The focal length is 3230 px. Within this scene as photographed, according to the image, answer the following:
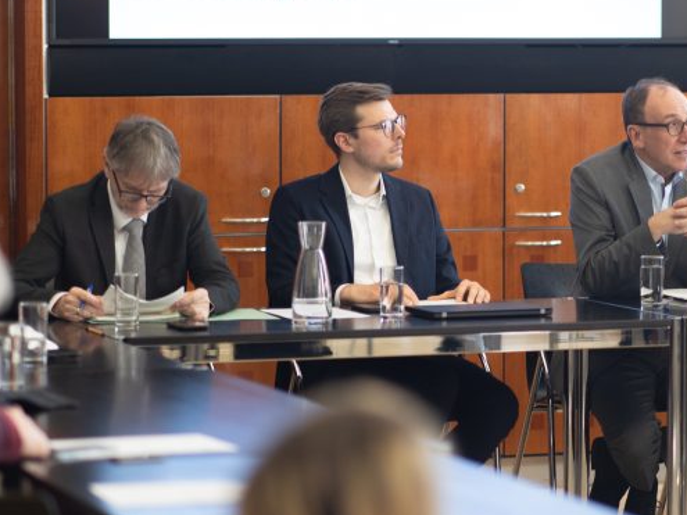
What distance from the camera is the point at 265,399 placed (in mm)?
6536

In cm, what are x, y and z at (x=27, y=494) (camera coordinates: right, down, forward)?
(-41, 31, 422)

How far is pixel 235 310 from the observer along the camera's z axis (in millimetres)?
9137

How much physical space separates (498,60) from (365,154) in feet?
9.22

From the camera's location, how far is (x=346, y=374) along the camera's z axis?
31.0 ft

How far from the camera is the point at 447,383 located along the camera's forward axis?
9.52 m

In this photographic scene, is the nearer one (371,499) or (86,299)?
(371,499)

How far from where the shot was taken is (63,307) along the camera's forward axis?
8.60 metres

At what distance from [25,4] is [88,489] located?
22.6 feet

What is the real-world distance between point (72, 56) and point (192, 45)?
0.47m

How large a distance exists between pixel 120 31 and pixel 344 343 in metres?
3.91

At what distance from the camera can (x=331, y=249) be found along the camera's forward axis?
9618mm

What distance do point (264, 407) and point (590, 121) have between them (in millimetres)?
6284

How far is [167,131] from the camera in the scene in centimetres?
889

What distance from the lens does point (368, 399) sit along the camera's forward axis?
2.49m

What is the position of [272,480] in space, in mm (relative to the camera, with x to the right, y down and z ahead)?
(-51, 161, 2331)

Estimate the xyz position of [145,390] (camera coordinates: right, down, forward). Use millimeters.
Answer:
(-405, 272, 6619)

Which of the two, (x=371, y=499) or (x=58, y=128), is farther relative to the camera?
(x=58, y=128)

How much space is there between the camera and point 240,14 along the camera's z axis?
12046mm

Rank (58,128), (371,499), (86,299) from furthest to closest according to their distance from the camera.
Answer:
1. (58,128)
2. (86,299)
3. (371,499)

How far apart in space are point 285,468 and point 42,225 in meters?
6.89

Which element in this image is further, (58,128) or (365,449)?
(58,128)

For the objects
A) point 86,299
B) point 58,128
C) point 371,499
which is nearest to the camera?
point 371,499
